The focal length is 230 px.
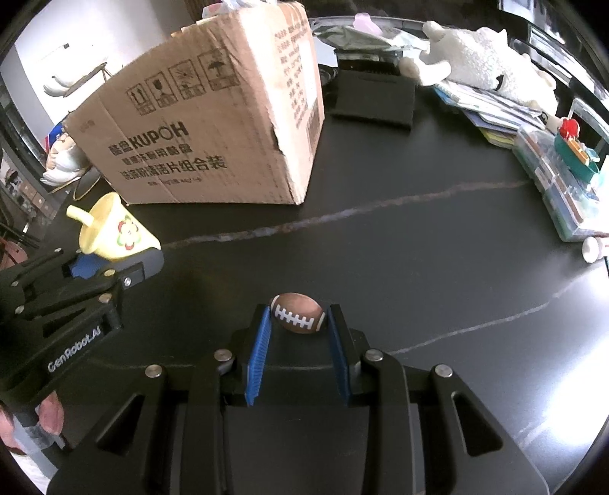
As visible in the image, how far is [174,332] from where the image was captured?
155 mm

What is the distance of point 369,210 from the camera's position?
6.98 inches

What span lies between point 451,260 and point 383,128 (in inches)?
6.66

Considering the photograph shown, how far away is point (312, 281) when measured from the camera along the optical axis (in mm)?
158

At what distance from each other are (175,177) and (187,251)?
6.7 cm

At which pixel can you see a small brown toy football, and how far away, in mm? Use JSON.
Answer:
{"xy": [298, 313], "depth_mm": 116}

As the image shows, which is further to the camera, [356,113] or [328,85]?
[328,85]

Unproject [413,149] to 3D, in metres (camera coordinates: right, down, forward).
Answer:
(0.118, -0.101, 0.204)

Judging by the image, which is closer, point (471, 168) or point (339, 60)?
point (471, 168)

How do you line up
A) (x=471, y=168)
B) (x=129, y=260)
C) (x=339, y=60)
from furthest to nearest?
1. (x=339, y=60)
2. (x=471, y=168)
3. (x=129, y=260)

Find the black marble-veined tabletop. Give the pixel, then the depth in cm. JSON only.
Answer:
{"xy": [419, 244], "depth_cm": 15.5}

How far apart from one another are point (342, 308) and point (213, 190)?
14.3cm

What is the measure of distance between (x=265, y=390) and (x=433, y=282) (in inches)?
5.16

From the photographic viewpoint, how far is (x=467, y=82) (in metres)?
0.215

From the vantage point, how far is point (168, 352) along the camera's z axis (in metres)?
0.148

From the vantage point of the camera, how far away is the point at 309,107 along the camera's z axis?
0.178 meters

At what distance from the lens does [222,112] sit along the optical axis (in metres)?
0.115

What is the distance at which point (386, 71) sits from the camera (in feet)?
0.827

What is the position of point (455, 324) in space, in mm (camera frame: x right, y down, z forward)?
(103, 50, 122)
